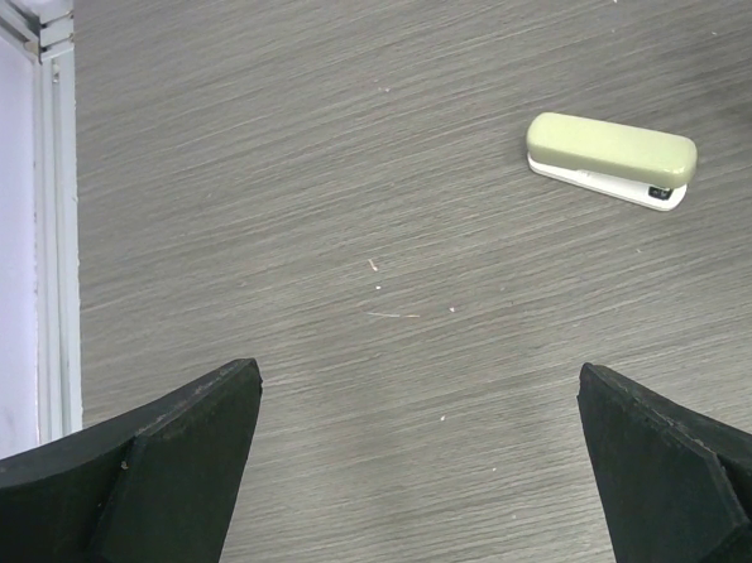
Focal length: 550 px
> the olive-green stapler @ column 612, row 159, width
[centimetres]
Roughly 4.8 cm.
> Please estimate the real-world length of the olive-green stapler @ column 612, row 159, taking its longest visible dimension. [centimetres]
Around 10.2 cm, longest side.
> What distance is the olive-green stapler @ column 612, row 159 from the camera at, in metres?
It's about 0.331 m away.
